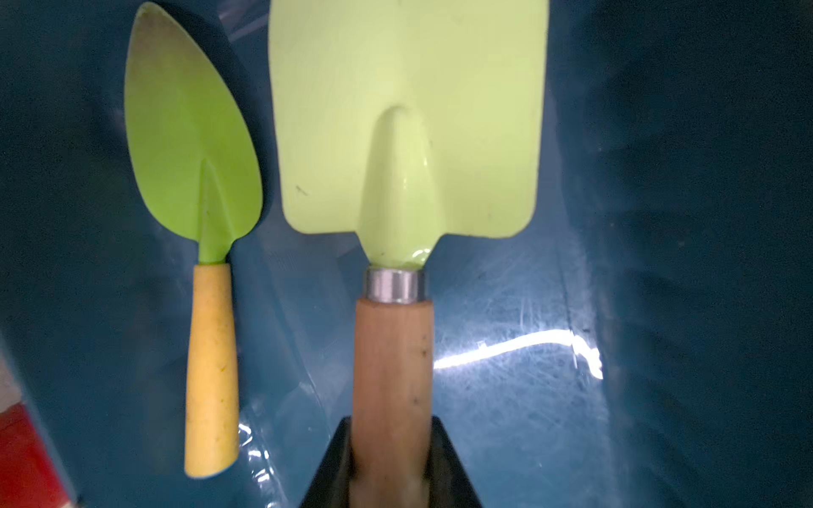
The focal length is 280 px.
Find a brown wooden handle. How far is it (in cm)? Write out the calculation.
Pixel: (391, 424)
Endpoints: (352, 403), (431, 405)
Size in pixels = sqrt((431 - 352)^2 + (405 - 403)^2) = 79 px
Physical size ≈ 2.1 cm
Depth = focal length * physical size / size in pixels = 280 * 2.1 / 79 = 7.4 cm
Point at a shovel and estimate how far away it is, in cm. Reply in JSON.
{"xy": [193, 157], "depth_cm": 14.3}
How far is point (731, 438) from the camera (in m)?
0.089
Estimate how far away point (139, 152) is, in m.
0.142
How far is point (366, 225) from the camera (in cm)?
8.2
